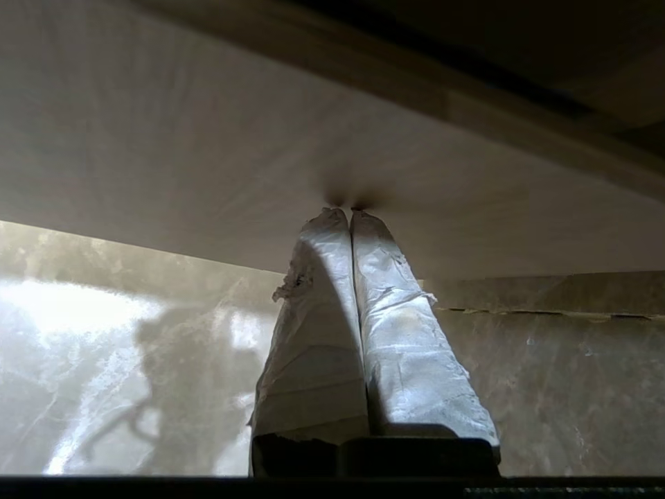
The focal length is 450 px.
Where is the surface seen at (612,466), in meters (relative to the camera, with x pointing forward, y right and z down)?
(0.215, 0.132, 0.102)

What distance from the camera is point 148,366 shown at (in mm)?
474

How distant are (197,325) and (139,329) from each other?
2.45 inches

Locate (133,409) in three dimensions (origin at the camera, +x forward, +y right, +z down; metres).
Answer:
(0.463, -0.213, 0.170)

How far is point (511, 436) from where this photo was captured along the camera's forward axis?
0.27 metres

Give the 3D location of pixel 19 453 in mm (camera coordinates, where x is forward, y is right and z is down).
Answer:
(415, -306, 199)

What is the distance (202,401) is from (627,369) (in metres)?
0.41

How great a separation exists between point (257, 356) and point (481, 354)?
0.30m

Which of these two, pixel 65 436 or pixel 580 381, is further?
pixel 65 436

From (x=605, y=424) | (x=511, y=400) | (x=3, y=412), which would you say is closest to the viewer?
(x=605, y=424)

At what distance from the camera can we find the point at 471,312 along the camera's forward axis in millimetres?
317

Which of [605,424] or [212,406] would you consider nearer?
[605,424]

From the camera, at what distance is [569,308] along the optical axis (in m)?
0.25

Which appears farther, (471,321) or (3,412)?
(3,412)

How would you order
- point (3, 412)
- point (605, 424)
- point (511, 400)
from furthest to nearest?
1. point (3, 412)
2. point (511, 400)
3. point (605, 424)

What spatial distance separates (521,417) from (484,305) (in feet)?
0.24

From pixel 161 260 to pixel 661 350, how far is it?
0.45 meters

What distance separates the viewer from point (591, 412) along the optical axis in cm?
22.7

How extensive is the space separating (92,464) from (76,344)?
12.5 cm

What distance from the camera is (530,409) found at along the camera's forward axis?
0.26 metres

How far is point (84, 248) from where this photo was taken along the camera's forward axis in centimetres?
45.9

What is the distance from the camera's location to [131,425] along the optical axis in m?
0.46

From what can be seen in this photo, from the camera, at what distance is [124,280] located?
0.47 metres
